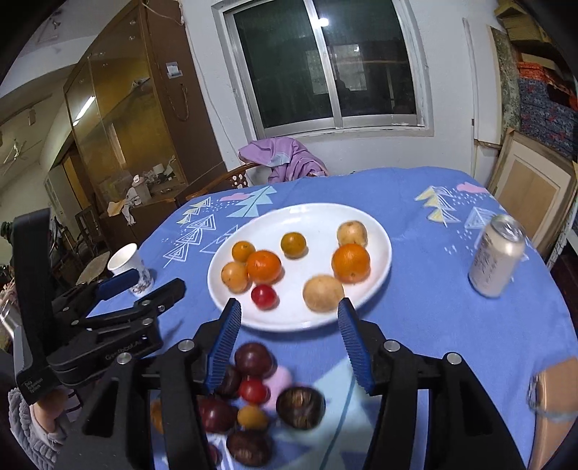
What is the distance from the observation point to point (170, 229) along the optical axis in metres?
0.548

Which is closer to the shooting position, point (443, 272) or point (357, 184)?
point (443, 272)

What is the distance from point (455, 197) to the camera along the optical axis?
0.361m

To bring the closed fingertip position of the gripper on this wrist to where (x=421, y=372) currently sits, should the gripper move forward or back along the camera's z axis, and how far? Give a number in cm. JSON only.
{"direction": "back", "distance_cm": 7.0}

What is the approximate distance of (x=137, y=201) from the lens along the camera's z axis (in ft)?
3.822

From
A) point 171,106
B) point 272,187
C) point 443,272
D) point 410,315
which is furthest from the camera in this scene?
point 171,106

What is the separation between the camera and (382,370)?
0.060 metres

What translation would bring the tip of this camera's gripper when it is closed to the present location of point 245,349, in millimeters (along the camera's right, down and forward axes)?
(-46, 64, 69)

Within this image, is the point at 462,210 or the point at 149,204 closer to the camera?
the point at 462,210

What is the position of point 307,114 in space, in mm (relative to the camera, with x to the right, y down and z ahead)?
(108, -863, 1266)

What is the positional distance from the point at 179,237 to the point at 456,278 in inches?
22.16

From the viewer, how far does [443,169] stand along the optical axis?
1.484 ft

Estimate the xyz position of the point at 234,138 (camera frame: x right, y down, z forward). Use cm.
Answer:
(-37.2, -72.0, 133.2)

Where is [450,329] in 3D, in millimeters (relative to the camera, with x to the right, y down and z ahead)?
(178, 92, 188)

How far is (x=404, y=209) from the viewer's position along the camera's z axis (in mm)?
379

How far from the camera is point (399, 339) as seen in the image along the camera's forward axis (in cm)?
20.2

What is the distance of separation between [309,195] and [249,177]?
1.083 meters

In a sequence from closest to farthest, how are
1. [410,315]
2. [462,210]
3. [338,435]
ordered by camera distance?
1. [338,435]
2. [410,315]
3. [462,210]

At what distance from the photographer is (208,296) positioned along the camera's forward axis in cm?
31.7

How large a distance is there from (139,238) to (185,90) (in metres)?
1.025

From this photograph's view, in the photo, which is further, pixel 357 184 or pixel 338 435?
pixel 357 184

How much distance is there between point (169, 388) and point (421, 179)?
56.4cm

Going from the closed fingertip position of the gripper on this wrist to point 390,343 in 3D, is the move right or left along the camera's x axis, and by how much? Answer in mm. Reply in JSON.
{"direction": "right", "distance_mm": 35}

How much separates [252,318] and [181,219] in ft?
1.469

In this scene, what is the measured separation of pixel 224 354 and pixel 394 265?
0.267 metres

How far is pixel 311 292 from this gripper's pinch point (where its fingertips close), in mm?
113

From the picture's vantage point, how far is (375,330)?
81 millimetres
